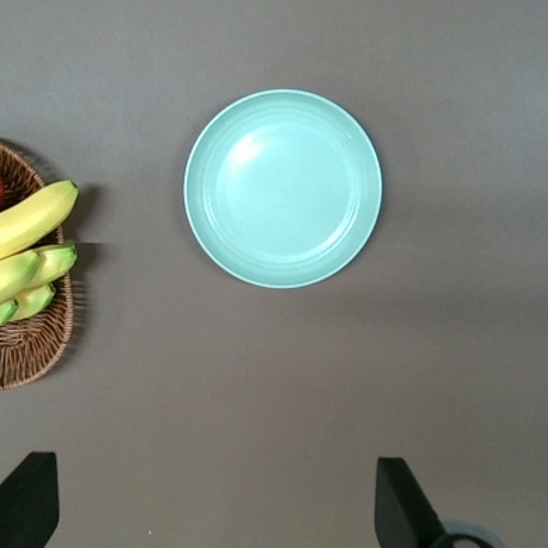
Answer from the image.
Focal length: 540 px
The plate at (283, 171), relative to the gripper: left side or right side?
right
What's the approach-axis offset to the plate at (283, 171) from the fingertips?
16.2 inches
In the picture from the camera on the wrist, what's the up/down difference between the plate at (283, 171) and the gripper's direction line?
5.6 inches up
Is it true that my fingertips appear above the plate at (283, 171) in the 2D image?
no
